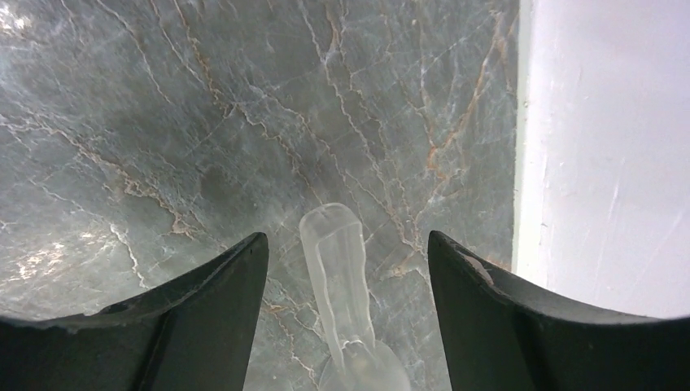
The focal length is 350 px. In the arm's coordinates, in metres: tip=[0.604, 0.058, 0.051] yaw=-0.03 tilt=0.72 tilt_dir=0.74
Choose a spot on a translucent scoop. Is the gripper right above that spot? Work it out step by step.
Translucent scoop: pixel (363, 368)
Where the gripper would land: (311, 212)
Offset right in the picture: about 0.034 m
Offset up in the picture: about -0.130 m
Picture right, in the arm's axes = (cos(yaw), sin(yaw)) = (cos(-0.03), sin(-0.03)) = (1.000, -0.030)
Picture up, in the arm's axes = (-sin(yaw), cos(yaw)) = (0.030, 1.000)
Move = offset right * picture right + offset up * picture up = 0.034 * (1.000, -0.030) + (-0.130) * (0.030, 1.000) = (0.030, -0.131) m
Goal = tip + move = (0.604, 0.058) + (0.030, -0.131) = (0.634, -0.073) m
Distance to move = sqrt(0.030^2 + (-0.131)^2) = 0.134 m
Lined up (within 0.02 m)? 0.134 >= 0.02, so no
